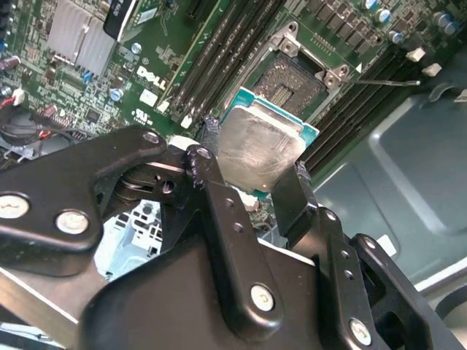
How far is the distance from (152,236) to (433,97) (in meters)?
0.263

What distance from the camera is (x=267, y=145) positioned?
142 millimetres

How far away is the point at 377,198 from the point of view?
228 mm

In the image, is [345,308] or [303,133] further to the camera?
[303,133]

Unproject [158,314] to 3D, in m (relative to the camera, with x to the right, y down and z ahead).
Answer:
(-0.014, 0.027, 0.055)

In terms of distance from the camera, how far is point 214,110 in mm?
261

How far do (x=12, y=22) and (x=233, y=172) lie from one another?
0.719 ft

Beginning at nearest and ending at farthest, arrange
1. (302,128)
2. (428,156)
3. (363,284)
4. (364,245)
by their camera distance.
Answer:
(363,284) < (364,245) < (302,128) < (428,156)

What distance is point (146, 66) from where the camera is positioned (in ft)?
0.790

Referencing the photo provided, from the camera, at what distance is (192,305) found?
0.060 meters

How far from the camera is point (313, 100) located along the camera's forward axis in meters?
0.251

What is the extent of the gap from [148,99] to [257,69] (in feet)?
0.326

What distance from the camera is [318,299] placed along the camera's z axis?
0.079 metres

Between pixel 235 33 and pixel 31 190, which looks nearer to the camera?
pixel 31 190

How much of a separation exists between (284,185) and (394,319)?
0.243ft

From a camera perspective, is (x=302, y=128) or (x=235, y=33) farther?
(x=235, y=33)

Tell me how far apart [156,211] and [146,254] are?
4.09 inches

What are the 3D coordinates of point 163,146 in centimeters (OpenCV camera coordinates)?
(-2.5, -1.0, 10.4)

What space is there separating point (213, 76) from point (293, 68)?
2.60 inches

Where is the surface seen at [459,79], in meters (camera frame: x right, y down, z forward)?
(0.172, -0.071, 0.217)

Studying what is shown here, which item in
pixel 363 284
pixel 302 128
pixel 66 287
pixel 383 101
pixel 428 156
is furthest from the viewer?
pixel 383 101

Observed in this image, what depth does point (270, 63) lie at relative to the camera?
0.234 m

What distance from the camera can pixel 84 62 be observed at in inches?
9.11
